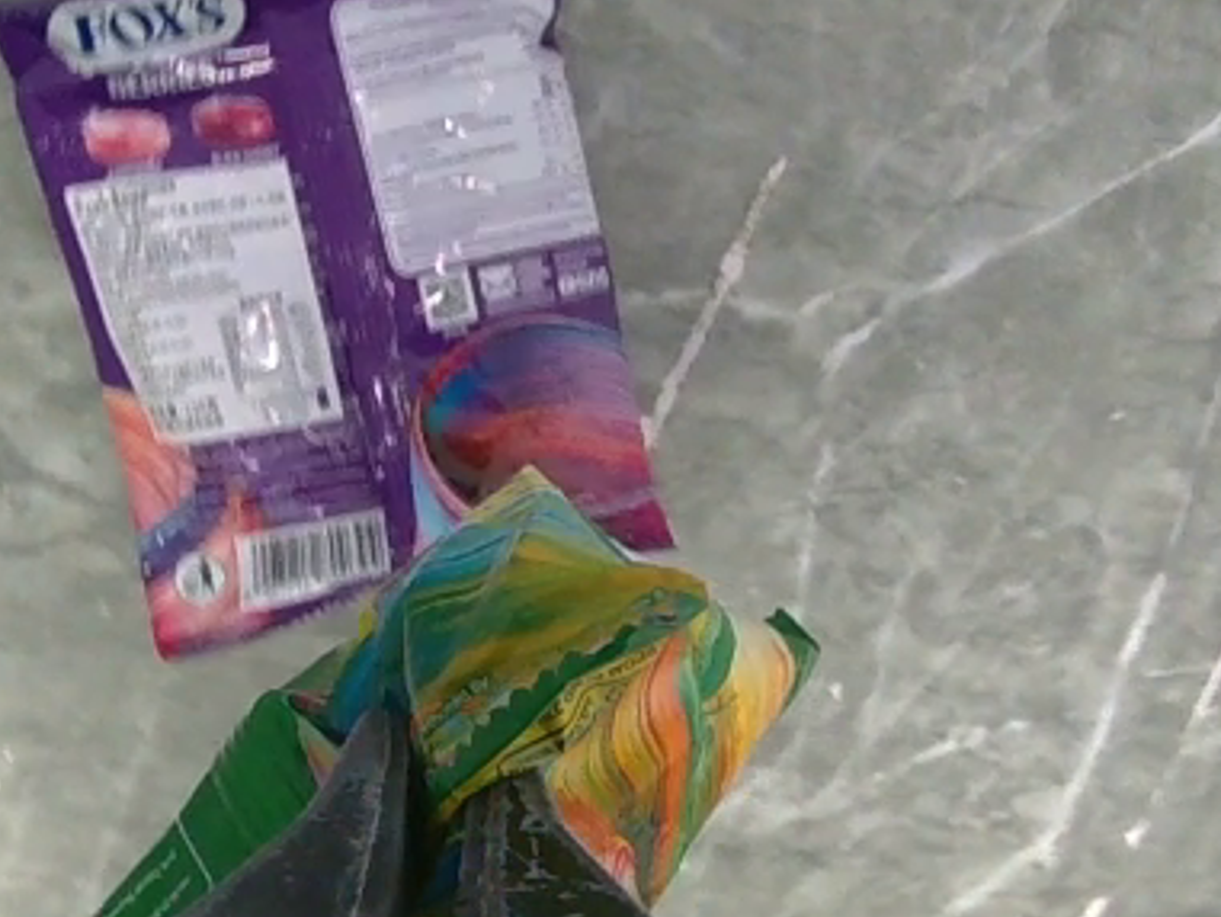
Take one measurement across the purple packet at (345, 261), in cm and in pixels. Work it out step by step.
Physical size: about 12.1 cm
Endpoints: (86, 319), (593, 207)
Size in pixels = sqrt((593 - 86)^2 + (319 - 207)^2) = 519 px
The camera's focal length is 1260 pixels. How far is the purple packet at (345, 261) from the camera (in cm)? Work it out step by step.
Distance = focal length * physical size / size in pixels = 1260 * 12.1 / 519 = 29.4 cm
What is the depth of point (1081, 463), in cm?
38.4
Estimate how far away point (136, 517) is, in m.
0.30
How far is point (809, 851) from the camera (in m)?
0.39
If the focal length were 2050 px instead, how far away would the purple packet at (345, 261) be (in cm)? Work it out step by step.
Distance = focal length * physical size / size in pixels = 2050 * 12.1 / 519 = 47.8 cm
